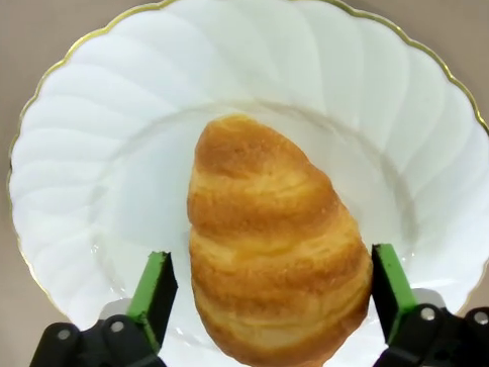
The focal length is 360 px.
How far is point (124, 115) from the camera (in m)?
0.122
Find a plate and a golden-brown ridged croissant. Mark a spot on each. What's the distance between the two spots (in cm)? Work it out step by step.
Plate: pixel (327, 72), depth: about 11.0 cm
Golden-brown ridged croissant: pixel (280, 259), depth: about 10.9 cm
Offset across the image: about 6.0 cm
Depth offset = 11.0 - 10.9 = 0.1 cm
Distance = sqrt(offset across the image^2 + depth offset^2) = sqrt(6.0^2 + 0.1^2) = 6.0 cm
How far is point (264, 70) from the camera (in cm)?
11.2
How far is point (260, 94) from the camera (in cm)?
11.6
